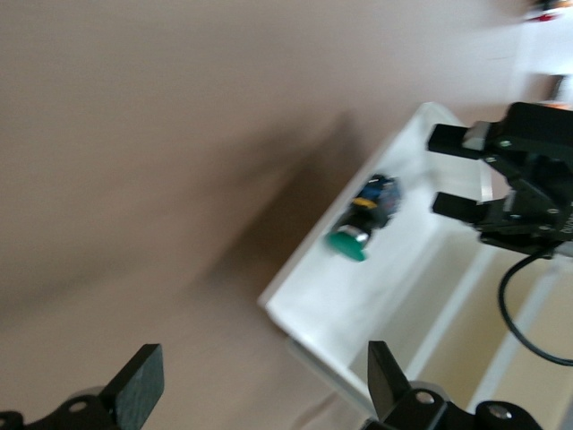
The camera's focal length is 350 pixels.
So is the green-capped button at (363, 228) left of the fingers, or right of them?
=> Right.
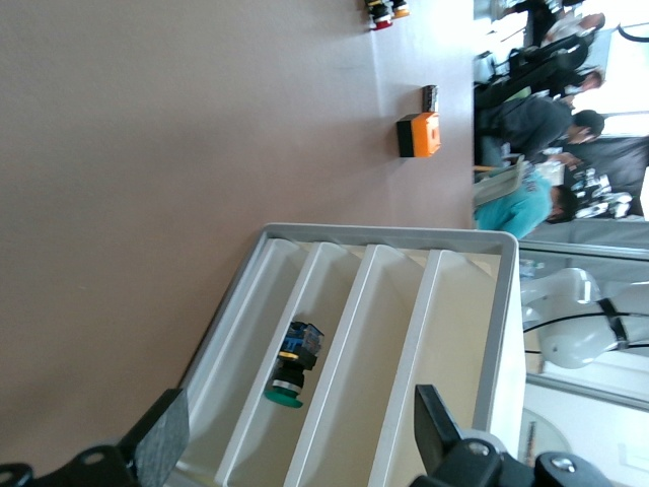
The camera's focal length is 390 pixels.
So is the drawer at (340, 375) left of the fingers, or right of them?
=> Right.
